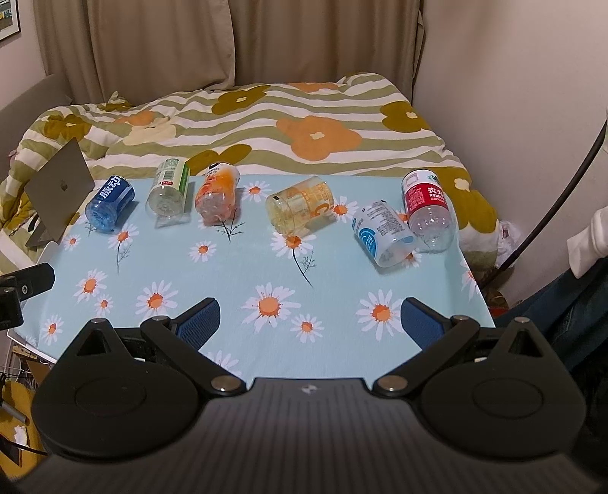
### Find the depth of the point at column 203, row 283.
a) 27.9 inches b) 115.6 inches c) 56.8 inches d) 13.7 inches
d

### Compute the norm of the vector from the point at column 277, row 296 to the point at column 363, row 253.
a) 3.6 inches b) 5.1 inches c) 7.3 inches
b

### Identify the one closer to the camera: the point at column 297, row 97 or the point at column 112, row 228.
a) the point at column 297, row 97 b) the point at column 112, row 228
b

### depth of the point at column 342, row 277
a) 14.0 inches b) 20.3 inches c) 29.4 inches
a

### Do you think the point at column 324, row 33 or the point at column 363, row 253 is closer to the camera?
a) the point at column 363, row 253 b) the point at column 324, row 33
a

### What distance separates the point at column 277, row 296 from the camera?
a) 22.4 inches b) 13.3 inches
b

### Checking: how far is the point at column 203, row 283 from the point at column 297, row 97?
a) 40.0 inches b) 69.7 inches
a

